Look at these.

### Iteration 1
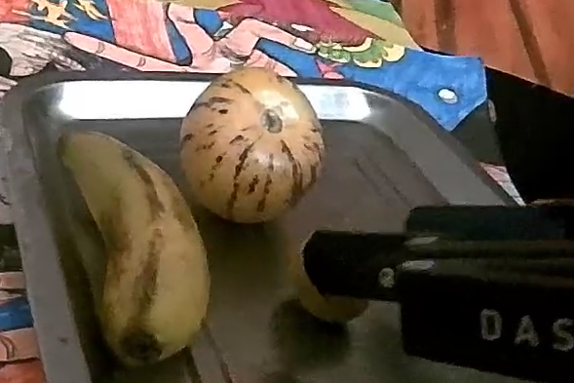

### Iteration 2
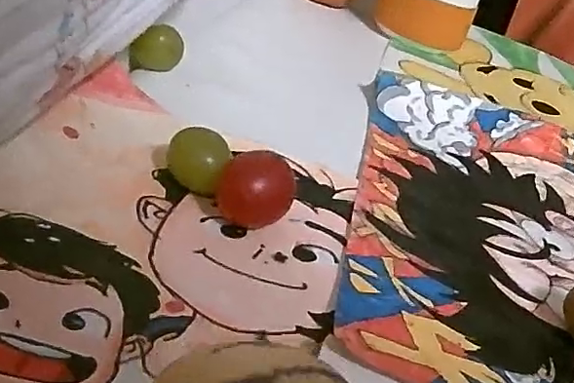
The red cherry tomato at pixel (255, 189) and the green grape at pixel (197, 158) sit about 3 centimetres from each other.
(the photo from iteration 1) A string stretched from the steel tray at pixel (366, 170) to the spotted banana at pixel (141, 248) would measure 15 centimetres.
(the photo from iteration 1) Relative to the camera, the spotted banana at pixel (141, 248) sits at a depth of 19 centimetres.
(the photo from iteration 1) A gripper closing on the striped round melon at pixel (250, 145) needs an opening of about 5 centimetres.
